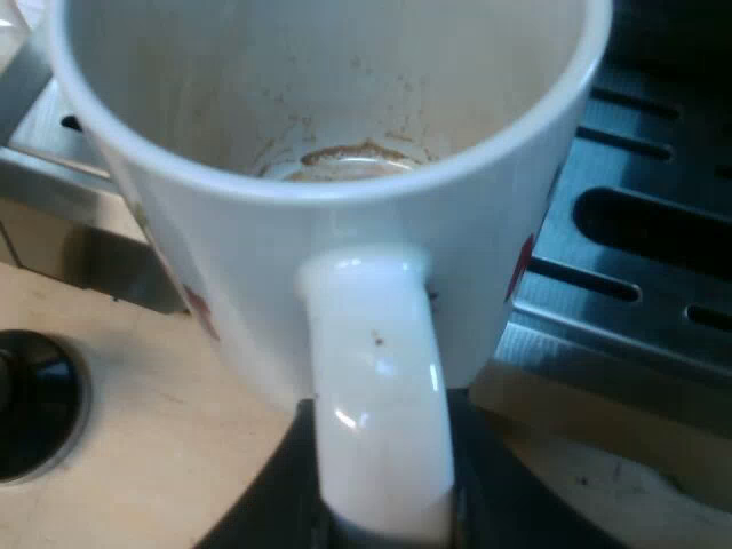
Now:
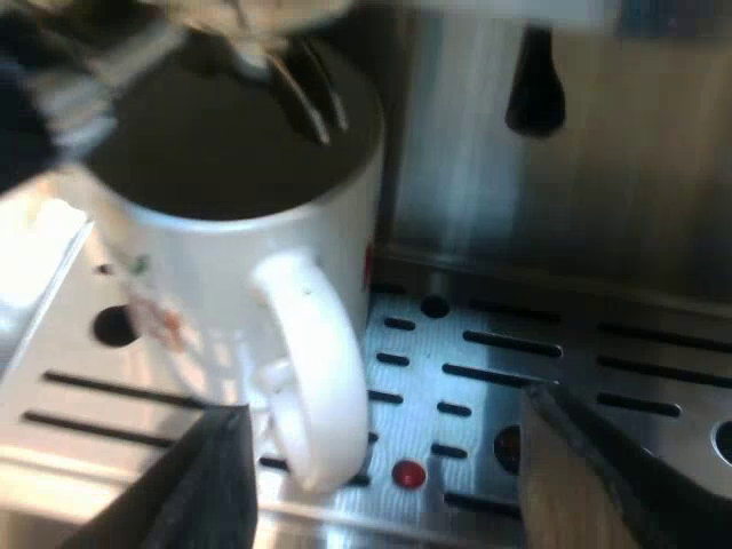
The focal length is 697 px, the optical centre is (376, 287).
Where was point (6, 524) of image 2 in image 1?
[47, 246]
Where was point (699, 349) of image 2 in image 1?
out of view
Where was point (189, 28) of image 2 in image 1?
out of view
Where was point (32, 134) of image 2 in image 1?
out of view
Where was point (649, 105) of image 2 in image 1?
out of view
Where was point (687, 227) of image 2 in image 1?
out of view
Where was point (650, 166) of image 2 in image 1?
out of view
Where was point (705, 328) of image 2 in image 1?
out of view
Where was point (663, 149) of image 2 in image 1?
out of view
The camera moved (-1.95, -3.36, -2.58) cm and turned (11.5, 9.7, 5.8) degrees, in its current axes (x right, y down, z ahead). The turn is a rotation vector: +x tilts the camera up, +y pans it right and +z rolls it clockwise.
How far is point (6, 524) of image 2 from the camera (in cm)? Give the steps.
In image 1: (47, 246)
Lens distortion: small
Corrected for the turn = (47, 246) rotated by (-11.5, -9.7, -5.8) degrees = (-113, 434)
Parallax in x = -113 - 6 = -119 px
Pixels from centre = -113 - 376 = -489 px
Depth = (focal length · move right - pixels from centre · move ahead) / parallax = (697 · (-1.95) - (-489) · (-2.58)) / (-119) = (-1359.15 - 1261.62) / (-119) = -2620.77 / (-119) = 22.0 cm
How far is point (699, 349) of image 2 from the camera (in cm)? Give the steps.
In image 1: out of view, so can't triangulate
Depth ≈ 26.1 cm
